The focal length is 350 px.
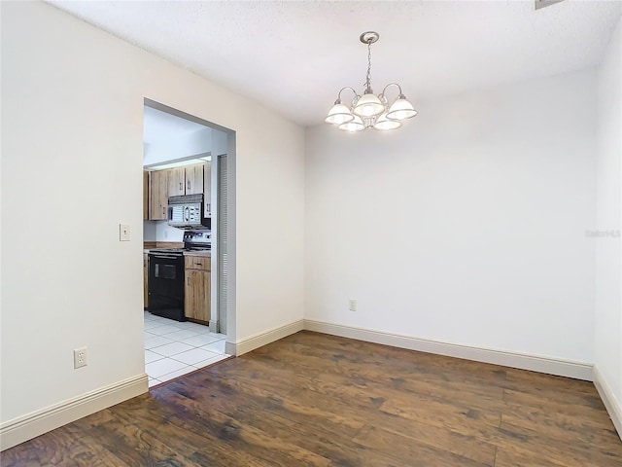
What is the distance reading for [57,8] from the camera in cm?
206

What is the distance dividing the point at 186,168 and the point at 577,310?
15.9ft

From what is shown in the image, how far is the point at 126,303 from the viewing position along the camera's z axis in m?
2.43

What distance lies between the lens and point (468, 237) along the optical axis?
3.24 metres

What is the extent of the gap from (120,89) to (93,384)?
1.96 m

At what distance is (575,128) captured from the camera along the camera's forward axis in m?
2.81

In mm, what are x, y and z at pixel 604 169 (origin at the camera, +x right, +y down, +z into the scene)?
(2103, -457, 2506)

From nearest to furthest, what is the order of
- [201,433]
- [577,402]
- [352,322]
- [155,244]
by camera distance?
[201,433], [577,402], [352,322], [155,244]

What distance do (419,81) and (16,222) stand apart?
3.04 meters

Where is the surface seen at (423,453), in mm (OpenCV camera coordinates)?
(591, 1160, 1840)

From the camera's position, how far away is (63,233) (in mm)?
2096

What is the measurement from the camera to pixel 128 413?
2.24m

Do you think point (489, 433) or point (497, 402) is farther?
point (497, 402)

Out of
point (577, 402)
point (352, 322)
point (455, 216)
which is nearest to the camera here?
point (577, 402)

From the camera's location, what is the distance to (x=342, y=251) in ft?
13.0

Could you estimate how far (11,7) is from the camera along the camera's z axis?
1880 millimetres

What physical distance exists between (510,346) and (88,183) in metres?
3.52

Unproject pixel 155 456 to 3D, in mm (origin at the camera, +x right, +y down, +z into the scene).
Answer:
(-805, 1151, 1802)

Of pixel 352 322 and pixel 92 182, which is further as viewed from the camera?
pixel 352 322

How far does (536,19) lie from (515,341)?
2.46 meters

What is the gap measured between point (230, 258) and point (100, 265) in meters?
1.24

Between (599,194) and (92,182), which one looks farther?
(599,194)

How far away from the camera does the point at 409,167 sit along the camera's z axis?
11.6ft
